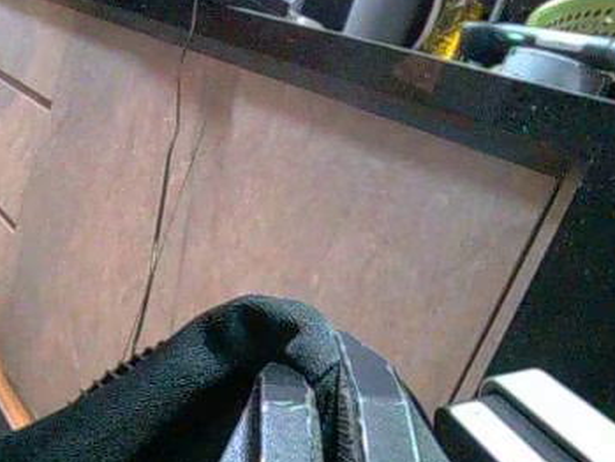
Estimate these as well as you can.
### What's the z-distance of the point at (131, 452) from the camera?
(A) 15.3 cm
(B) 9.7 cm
B

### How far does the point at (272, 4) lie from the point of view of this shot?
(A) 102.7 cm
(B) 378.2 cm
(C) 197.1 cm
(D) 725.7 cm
A

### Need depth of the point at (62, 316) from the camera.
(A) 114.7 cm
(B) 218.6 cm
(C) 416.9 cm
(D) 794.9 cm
A

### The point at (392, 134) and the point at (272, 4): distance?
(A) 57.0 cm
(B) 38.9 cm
B

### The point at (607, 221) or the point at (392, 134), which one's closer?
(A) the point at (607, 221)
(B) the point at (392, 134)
A

